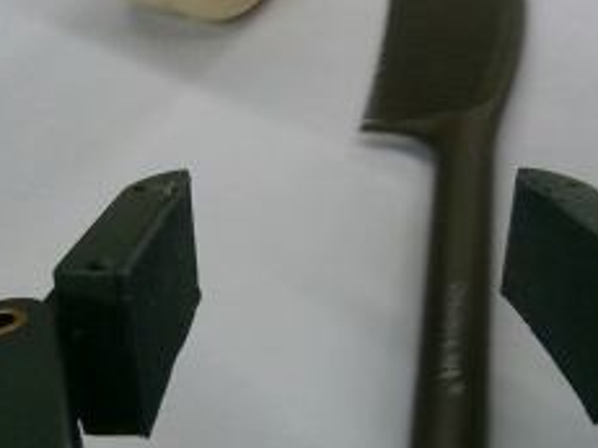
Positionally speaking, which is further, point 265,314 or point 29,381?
point 265,314

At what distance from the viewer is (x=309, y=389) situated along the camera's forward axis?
0.160 m

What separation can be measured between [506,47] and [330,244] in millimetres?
93

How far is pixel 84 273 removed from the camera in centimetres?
7.2

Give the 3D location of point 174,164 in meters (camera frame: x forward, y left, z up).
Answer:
(0.215, 0.047, 0.023)

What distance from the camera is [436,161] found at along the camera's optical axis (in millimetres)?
177

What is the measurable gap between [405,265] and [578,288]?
8.8 cm

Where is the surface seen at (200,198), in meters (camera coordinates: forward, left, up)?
(0.204, 0.035, 0.009)

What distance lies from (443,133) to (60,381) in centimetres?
14.3

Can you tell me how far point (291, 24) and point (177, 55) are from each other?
0.168 ft

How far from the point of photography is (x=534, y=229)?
0.095m

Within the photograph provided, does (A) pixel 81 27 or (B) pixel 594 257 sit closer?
(B) pixel 594 257

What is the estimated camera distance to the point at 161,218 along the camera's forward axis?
8.8 cm

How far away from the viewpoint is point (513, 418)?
143mm

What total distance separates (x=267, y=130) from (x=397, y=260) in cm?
7.3

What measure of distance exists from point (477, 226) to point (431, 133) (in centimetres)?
3.8

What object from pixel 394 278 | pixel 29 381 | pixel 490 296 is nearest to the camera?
pixel 29 381

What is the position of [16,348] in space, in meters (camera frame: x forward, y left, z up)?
(0.068, 0.034, -0.015)

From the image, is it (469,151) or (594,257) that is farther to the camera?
(469,151)

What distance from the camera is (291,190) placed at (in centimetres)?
19.5

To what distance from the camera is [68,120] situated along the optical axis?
0.242 metres

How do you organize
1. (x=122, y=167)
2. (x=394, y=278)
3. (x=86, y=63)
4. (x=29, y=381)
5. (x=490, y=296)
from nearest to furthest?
(x=29, y=381)
(x=490, y=296)
(x=394, y=278)
(x=122, y=167)
(x=86, y=63)

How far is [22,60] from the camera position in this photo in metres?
0.272
